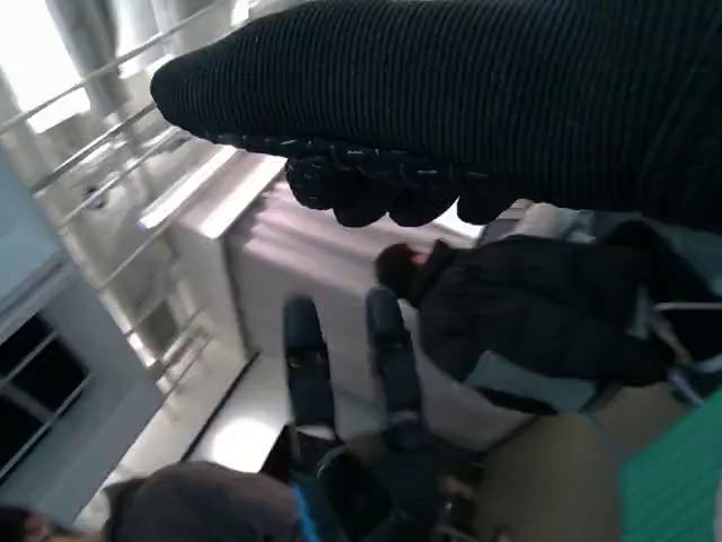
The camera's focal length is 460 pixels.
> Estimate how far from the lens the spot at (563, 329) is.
123 cm
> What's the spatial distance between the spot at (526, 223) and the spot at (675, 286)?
59 cm
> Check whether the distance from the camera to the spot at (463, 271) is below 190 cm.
yes
